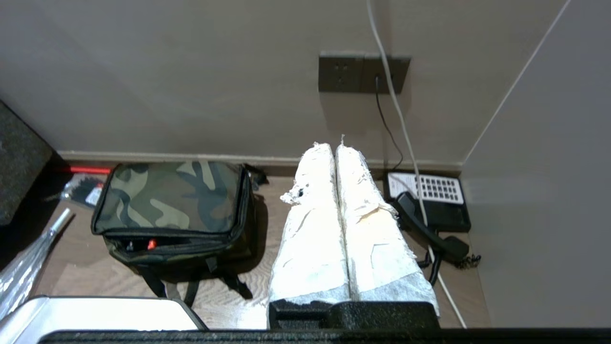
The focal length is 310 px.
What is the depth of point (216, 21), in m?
0.57
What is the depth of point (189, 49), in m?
0.62
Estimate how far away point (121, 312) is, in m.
0.48
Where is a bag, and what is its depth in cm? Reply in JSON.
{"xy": [174, 218], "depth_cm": 67.4}
